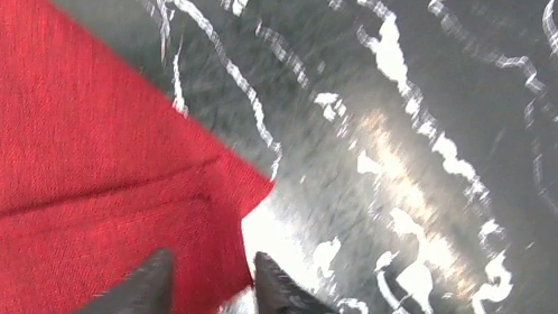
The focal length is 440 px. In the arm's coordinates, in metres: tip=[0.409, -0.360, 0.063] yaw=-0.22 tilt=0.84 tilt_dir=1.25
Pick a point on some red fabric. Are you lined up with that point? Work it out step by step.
Red fabric: pixel (29, 167)
Spot straight below the gripper: (210, 252)
Gap right in the picture ≈ -0.072 m
Gap up in the picture ≈ 0.033 m
Picture right, in the arm's axes = (cos(yaw), sin(yaw)) = (cos(-0.22), sin(-0.22)) = (0.976, -0.218)
Picture up, in the arm's axes = (-sin(yaw), cos(yaw)) = (0.218, 0.976)
Move = gap right · picture right + gap up · picture up = -0.072 · (0.976, -0.218) + 0.033 · (0.218, 0.976) = (-0.063, 0.048) m
New position = tip + move = (0.409, -0.360) + (-0.063, 0.048) = (0.346, -0.312) m
Length of the move = √((-0.063)² + 0.048²) = 0.079 m
Lined up (within 0.02 m)? 0.079 ≥ 0.02, so no
